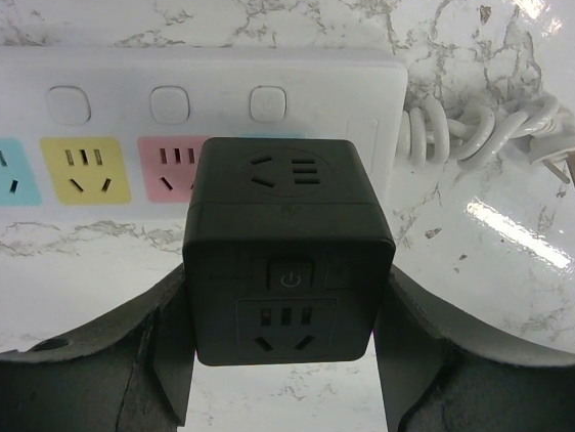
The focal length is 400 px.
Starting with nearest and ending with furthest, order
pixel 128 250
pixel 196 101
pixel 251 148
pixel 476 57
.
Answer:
pixel 251 148, pixel 196 101, pixel 476 57, pixel 128 250

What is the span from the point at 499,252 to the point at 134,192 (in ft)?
0.766

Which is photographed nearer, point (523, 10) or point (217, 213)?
point (217, 213)

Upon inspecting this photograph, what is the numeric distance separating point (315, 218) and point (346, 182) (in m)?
0.022

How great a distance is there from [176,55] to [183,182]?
56mm

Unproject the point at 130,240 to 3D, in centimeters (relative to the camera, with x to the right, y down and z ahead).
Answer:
(-9.5, 1.4, 24.2)

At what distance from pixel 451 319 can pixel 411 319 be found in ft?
0.034

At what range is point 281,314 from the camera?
0.395ft

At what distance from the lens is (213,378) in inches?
12.59

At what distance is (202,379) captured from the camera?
1.048 ft

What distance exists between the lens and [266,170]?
0.132 meters

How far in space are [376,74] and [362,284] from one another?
3.84 inches

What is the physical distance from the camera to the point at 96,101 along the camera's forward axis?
0.550 feet

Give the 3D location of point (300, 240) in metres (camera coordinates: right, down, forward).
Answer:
(0.003, 0.006, 0.106)

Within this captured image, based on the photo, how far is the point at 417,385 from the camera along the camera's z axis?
0.300 ft

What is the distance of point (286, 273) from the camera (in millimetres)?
111

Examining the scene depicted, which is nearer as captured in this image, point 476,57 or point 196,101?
point 196,101

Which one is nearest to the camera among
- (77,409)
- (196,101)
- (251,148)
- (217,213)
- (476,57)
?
(77,409)

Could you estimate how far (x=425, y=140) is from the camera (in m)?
0.193

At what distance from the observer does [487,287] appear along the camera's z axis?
28.7 cm

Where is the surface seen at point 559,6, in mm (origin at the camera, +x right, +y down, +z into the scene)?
(130, -100, 187)

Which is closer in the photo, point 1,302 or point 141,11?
point 141,11

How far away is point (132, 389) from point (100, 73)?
13.2 cm
